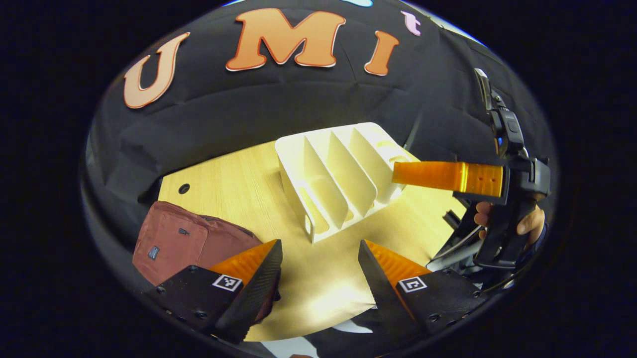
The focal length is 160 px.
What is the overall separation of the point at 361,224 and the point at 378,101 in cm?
71.7

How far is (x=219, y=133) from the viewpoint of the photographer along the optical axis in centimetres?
49.0

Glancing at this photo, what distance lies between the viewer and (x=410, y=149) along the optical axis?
3.740ft

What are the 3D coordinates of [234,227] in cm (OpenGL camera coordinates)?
(-20.3, -13.0, -33.9)

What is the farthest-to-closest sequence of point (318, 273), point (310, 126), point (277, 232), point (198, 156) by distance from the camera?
point (310, 126), point (198, 156), point (277, 232), point (318, 273)

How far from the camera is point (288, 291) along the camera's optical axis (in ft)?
0.913

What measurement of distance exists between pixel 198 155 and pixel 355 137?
0.612 metres

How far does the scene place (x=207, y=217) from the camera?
13.15 inches

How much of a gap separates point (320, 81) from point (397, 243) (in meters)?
0.673

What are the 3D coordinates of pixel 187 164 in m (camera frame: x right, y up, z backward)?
(-0.559, 0.081, -0.515)

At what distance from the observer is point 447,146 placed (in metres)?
0.869

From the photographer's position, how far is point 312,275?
314mm

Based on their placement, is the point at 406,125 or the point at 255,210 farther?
the point at 406,125

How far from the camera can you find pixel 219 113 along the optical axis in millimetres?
420

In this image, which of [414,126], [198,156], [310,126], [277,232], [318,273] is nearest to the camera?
[318,273]

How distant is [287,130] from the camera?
26.29 inches

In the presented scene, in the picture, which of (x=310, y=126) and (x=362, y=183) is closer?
(x=362, y=183)

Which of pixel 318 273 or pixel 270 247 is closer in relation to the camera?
pixel 270 247

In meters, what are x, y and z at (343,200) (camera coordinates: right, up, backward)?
(0.057, -0.046, -0.334)

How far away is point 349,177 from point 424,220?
0.322 metres

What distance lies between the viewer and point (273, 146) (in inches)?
25.73

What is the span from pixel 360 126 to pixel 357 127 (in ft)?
0.055

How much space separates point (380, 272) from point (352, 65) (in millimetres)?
674
